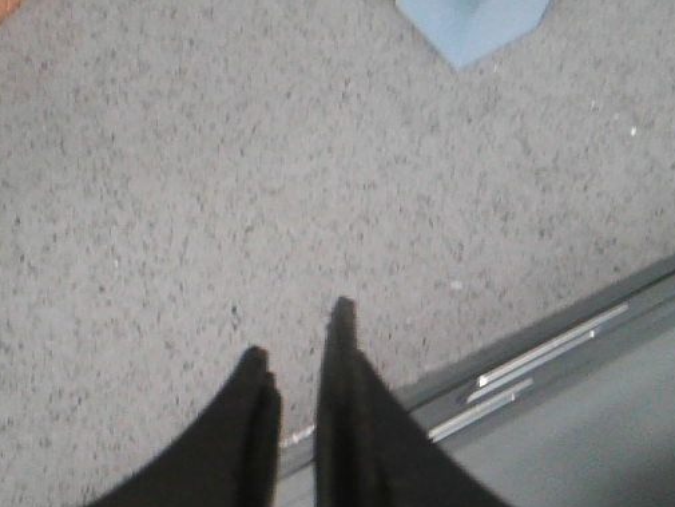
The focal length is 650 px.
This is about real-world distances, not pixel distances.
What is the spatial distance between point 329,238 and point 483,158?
94mm

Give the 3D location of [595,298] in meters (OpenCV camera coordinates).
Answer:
(0.122, 0.022, 0.319)

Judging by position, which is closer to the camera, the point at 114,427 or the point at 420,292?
the point at 114,427

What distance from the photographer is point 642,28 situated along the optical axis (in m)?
0.394

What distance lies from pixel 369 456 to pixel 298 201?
0.249m

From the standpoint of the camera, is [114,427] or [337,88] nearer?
[114,427]

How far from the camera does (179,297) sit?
29.7 cm

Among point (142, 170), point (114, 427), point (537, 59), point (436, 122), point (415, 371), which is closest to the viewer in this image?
point (114, 427)

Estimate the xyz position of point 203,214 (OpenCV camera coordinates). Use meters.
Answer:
(-0.065, -0.019, 0.317)

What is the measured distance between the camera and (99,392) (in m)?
0.276

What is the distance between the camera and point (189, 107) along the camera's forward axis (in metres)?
0.344

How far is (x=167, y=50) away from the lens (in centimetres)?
36.0

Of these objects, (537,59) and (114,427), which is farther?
(537,59)

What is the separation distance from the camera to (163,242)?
0.309 metres

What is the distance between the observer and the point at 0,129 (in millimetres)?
329

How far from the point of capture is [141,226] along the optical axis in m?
0.311

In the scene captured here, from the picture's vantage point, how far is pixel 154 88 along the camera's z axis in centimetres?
34.8

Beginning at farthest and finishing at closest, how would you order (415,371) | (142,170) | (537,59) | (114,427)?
1. (537,59)
2. (142,170)
3. (415,371)
4. (114,427)

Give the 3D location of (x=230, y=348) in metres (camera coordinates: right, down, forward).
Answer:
(-0.047, 0.042, 0.289)

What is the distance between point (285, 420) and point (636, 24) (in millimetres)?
309

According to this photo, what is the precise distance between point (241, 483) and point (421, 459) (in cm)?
2.2

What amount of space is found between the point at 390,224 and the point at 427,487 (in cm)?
25.2

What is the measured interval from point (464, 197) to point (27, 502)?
237 millimetres
